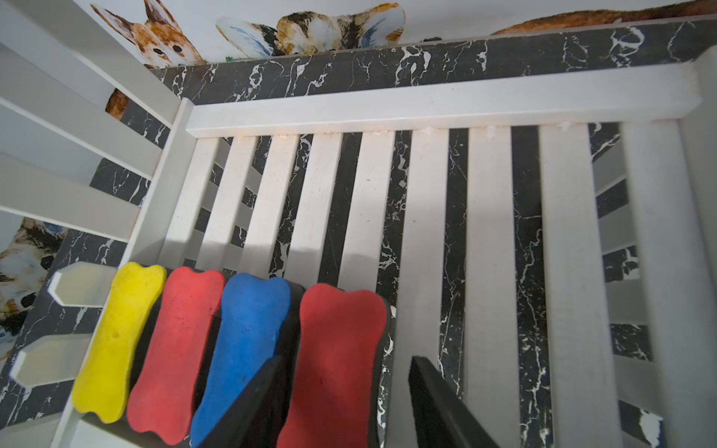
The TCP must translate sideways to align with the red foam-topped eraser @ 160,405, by 8.6 cm left.
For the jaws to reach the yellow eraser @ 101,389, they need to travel 12.4 cm left, 3.5 cm down and 1.4 cm forward.
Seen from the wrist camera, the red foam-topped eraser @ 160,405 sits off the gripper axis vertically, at 3.1 cm down.
